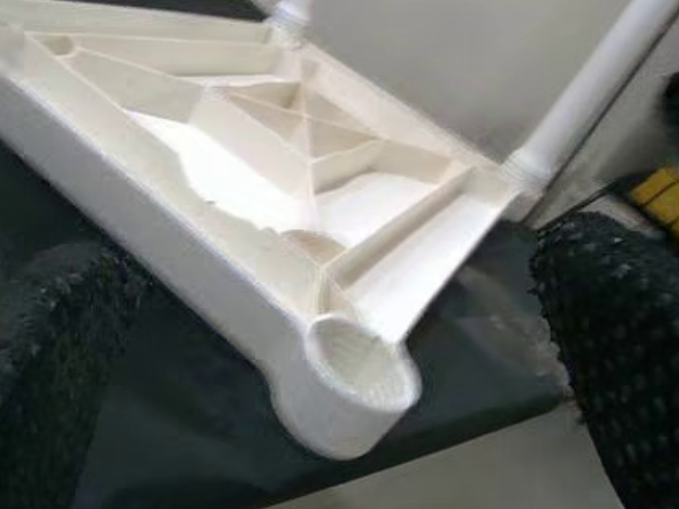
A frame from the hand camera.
Q1. When you look at this picture and think about how far things are from the camera, which would you say is nearer, the spot at [437, 435] or the spot at [219, 148]?
A1. The spot at [437, 435]

Q2. From this vantage point, how far off is the spot at [607, 307], in cm? No need to be exact. Say it as you would aloud.
A2. Eight centimetres

Q3. distance camera the spot at [42, 471]
[cm] No need to be exact. Say it as you would aloud.
A3. Seven centimetres

Q4. quick q: the spot at [207, 464] farther from cam than the spot at [36, 145]? True or false?
A4. False

Q5. how far is the spot at [219, 148] from the spot at [607, 307] in real life
[cm] No need to be exact. Say it as you would aloud.
A5. Forty-one centimetres

Q6. Depth estimate for the spot at [617, 411], please. [cm] No need to be exact. Say it as you would aloud.
A6. Eight centimetres

Q7. What is the true 3D distance from the spot at [36, 145] to the spot at [42, 471], in cm? No need to be exact. Say it as you would aloud.
A7. Thirty-one centimetres

Q8. Estimate, in the real 3D scene, the distance from the spot at [617, 411] to the spot at [207, 464]. [cm] No need to be exact. Say it as you would aloud.
A8. Twenty-one centimetres

